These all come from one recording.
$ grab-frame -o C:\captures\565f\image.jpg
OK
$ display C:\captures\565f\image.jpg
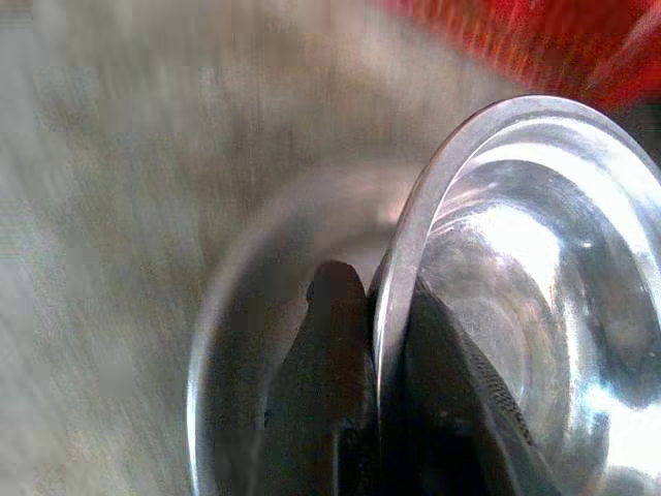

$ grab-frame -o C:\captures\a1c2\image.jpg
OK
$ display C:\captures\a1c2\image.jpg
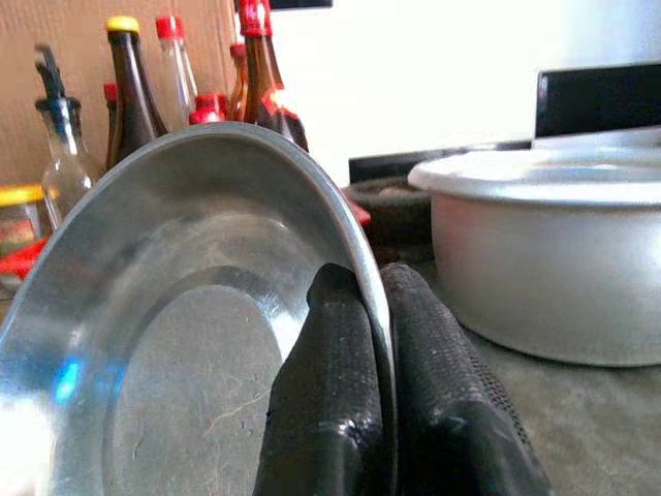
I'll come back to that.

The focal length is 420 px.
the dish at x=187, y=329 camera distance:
6.2 inches.
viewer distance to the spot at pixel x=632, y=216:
8.3 inches.
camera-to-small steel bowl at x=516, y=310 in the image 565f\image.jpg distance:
5.7 inches.
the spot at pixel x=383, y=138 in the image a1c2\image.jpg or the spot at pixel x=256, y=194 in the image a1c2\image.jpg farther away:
The spot at pixel x=383, y=138 in the image a1c2\image.jpg.
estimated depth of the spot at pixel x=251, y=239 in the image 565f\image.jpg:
5.9 inches.
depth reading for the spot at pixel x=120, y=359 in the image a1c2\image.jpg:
6.6 inches.
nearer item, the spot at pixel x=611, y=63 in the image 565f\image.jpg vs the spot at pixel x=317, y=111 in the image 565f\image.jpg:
The spot at pixel x=317, y=111 in the image 565f\image.jpg.
